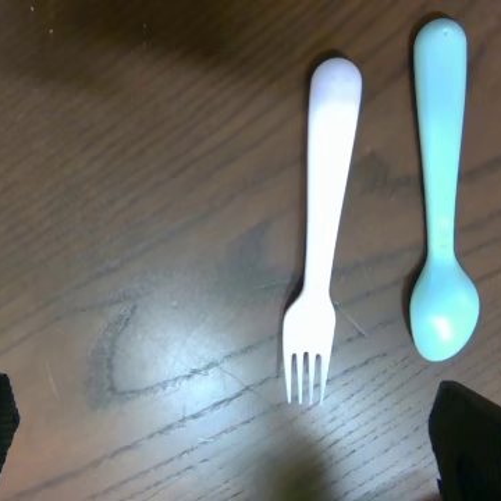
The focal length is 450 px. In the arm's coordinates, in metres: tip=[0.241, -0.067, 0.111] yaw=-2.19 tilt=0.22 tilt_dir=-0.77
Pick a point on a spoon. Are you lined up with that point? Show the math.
Spoon: pixel (444, 308)
Spot straight below the gripper: (208, 268)
Error right in the picture ~ 0.110 m
Error up in the picture ~ -0.017 m
Picture right, in the arm's axes = (cos(yaw), sin(yaw)) = (cos(-2.19), sin(-2.19)) = (-0.580, -0.814)
Picture up, in the arm's axes = (-sin(yaw), cos(yaw)) = (0.814, -0.580)
Move = error right * picture right + error up * picture up = 0.110 * (-0.580, -0.814) + (-0.017) * (0.814, -0.580) = (-0.078, -0.080) m
Goal = tip + move = (0.241, -0.067) + (-0.078, -0.080) = (0.163, -0.147) m
Length of the move = sqrt((-0.078)**2 + (-0.080)**2) = 0.112 m
Lined up (within 0.02 m)? 0.112 >= 0.02, so no
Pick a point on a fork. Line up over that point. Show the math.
Fork: pixel (336, 84)
Spot straight below the gripper: (208, 268)
Error right in the picture ~ 0.053 m
Error up in the picture ~ 0.083 m
Picture right, in the arm's axes = (cos(yaw), sin(yaw)) = (cos(-2.19), sin(-2.19)) = (-0.580, -0.814)
Picture up, in the arm's axes = (-sin(yaw), cos(yaw)) = (0.814, -0.580)
Move = error right * picture right + error up * picture up = 0.053 * (-0.580, -0.814) + 0.083 * (0.814, -0.580) = (0.037, -0.091) m
Goal = tip + move = (0.241, -0.067) + (0.037, -0.091) = (0.278, -0.158) m
Length of the move = sqrt(0.037**2 + (-0.091)**2) = 0.098 m
Already lined up (within 0.02 m)? 0.098 >= 0.02, so no
